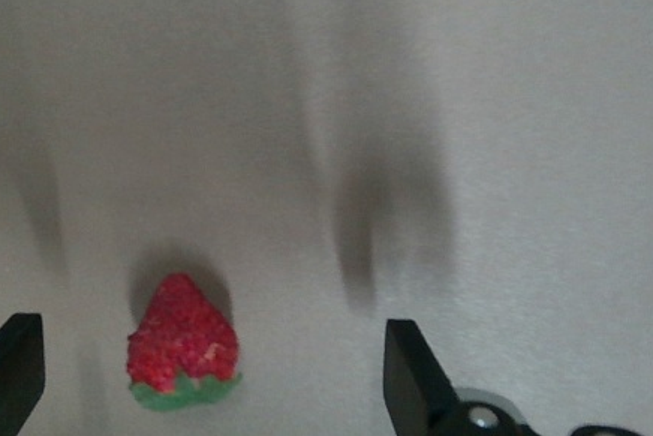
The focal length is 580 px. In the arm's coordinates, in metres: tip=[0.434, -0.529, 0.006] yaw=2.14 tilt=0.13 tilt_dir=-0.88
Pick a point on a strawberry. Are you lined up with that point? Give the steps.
Strawberry: at (181, 349)
Spot straight below the gripper: (215, 351)
Error right in the image ≈ -0.007 m
Error up in the image ≈ 0.006 m
Image right, in the arm's axes = (cos(yaw), sin(yaw)) = (cos(2.14), sin(2.14)) = (-0.539, 0.842)
Image up, in the arm's axes = (-sin(yaw), cos(yaw)) = (-0.842, -0.539)
Move = error right × image right + error up × image up = -0.007 × (-0.539, 0.842) + 0.006 × (-0.842, -0.539) = (-0.001, -0.009) m
Goal = tip + move = (0.434, -0.529) + (-0.001, -0.009) = (0.433, -0.538) m
Distance to move = √((-0.001)² + (-0.009)²) = 0.009 m
Lined up (within 0.02 m)? 0.009 < 0.02, so yes
